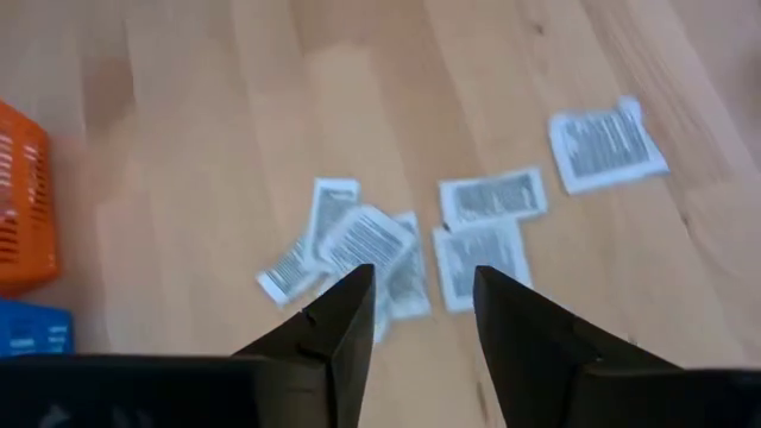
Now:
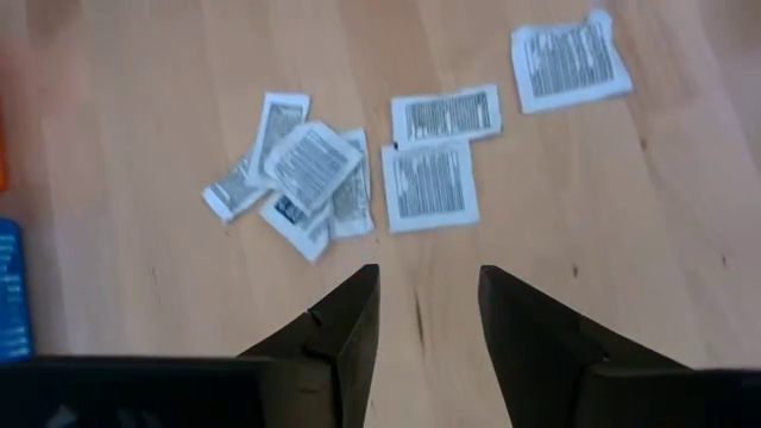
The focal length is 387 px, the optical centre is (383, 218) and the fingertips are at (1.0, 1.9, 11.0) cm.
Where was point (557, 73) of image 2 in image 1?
[594, 155]
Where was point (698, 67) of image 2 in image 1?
[728, 146]
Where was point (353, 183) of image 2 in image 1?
[408, 265]
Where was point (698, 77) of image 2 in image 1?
[729, 156]
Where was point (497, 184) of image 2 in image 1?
[549, 262]
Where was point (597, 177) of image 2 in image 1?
[646, 254]
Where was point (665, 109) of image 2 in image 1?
[701, 186]
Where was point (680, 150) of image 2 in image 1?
[723, 225]
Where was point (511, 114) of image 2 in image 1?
[556, 195]
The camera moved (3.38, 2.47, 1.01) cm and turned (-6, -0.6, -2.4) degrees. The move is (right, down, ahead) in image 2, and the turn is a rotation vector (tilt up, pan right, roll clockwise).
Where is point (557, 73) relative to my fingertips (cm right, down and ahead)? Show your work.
In image 1: (594, 155)
Lens distortion: small
Without the rotation = (594, 155) rotated by (6, 0.6, 2.4) degrees = (607, 121)
Shift in x = 607 - 557 = 50 px
Pixels from centre = 607 - 383 = 224 px
Depth = (focal length * move right - pixels from centre * move ahead) / shift = (387 * 3.38 - 224 * 1.01) / 50 = (1308.06 - 226.24) / 50 = 1081.82 / 50 = 21.6 cm
Right of the camera = (x - centre x) * depth / focal length = (557 - 383) * 21.6 / 387 = 9.7 cm
Down from the camera = (y - centre y) * depth / focal length = (73 - 218) * 21.6 / 387 = -8.1 cm
From the fingertips = (right, down, depth) - fingertips = (9.7, -8.1, 21.6) - (1.0, 1.9, 11.0) = (8.7, -10.0, 10.6) cm
Would the fingertips close on that exact spot? no
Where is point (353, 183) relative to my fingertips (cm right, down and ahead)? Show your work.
In image 1: (408, 265)
Lens distortion: small
Without the rotation = (408, 265) rotated by (6, 0.6, 2.4) degrees = (411, 225)
Shift in x = 411 - 353 = 58 px
Pixels from centre = 411 - 383 = 28 px
Depth = (focal length * move right - pixels from centre * move ahead) / shift = (387 * 3.38 - 28 * 1.01) / 58 = (1308.06 - 28.28) / 58 = 1279.78 / 58 = 22.1 cm
Right of the camera = (x - centre x) * depth / focal length = (353 - 383) * 22.1 / 387 = -1.7 cm
Down from the camera = (y - centre y) * depth / focal length = (183 - 218) * 22.1 / 387 = -2.0 cm
From the fingertips = (right, down, depth) - fingertips = (-1.7, -2.0, 22.1) - (1.0, 1.9, 11.0) = (-2.7, -3.9, 11.1) cm
Would the fingertips close on that exact spot? no
